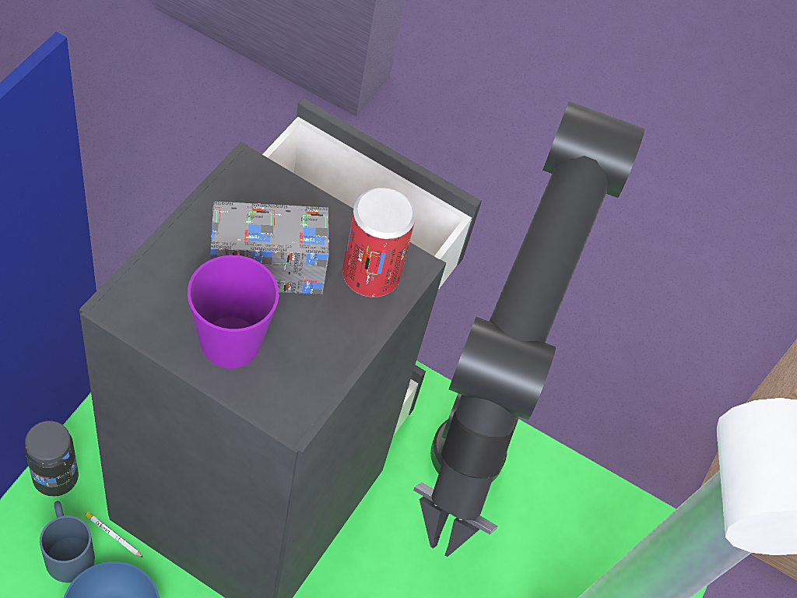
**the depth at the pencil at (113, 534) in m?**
1.8

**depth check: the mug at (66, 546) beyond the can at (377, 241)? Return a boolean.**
true

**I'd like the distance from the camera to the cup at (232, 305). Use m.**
1.3

